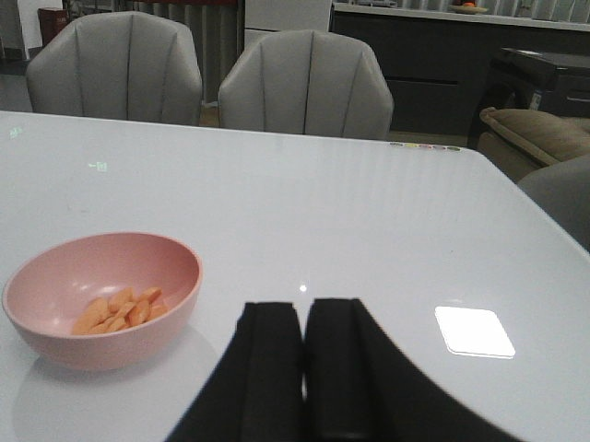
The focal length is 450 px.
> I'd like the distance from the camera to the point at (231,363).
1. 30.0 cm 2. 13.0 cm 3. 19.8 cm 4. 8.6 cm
4. 8.6 cm
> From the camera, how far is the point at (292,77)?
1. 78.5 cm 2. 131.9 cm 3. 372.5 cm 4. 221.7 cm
2. 131.9 cm
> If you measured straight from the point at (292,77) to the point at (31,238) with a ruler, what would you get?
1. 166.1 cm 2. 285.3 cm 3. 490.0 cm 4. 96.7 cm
4. 96.7 cm
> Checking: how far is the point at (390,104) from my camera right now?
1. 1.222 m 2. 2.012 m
1. 1.222 m
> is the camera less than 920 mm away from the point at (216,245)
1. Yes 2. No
1. Yes
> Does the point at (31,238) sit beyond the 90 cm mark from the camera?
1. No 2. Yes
1. No
